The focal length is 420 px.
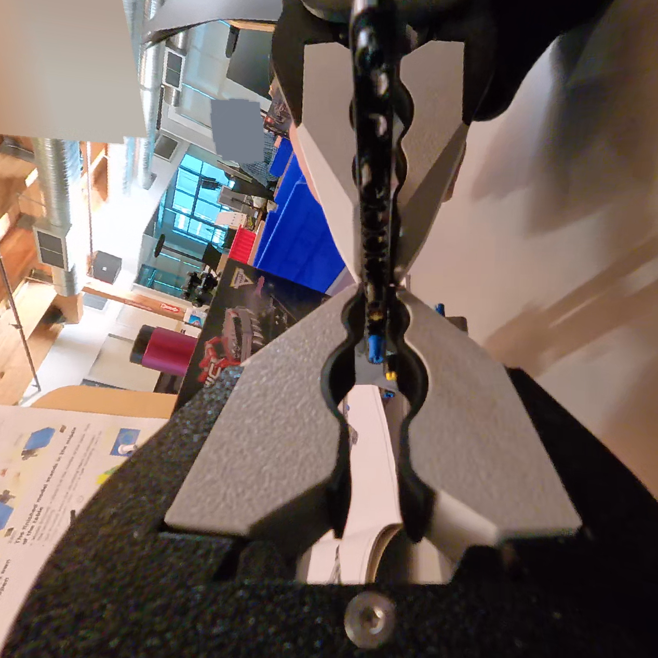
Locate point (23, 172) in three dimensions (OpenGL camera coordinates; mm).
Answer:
(-3269, 1706, -5028)

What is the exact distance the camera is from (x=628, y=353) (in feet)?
0.461

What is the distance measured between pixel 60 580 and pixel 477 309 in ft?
0.731

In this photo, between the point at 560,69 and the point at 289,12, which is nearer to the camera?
the point at 289,12

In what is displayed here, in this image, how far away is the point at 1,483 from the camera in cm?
48.4

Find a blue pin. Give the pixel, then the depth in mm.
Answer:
(375, 347), 135 mm

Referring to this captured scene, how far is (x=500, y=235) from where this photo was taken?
0.792 feet

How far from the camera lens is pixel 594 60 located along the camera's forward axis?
0.210 meters

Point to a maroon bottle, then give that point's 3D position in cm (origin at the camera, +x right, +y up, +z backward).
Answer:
(162,349), at (-22.1, -2.9, -60.7)

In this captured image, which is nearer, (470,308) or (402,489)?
(402,489)

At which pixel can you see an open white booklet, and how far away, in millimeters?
(370, 455), 277 millimeters

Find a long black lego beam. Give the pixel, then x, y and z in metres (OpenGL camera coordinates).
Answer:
[370, 158], at (0.010, 0.037, -0.090)

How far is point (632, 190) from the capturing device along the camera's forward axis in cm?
16.1

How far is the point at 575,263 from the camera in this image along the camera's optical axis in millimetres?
179

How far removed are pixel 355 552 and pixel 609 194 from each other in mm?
222

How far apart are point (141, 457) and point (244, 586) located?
0.113ft

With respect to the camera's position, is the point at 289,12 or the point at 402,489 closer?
the point at 402,489

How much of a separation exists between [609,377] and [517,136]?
18.4 cm

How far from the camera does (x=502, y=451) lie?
7.3cm

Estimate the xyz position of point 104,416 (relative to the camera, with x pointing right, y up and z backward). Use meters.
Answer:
(-0.252, -0.102, -0.515)

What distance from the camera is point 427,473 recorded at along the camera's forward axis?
0.070 m
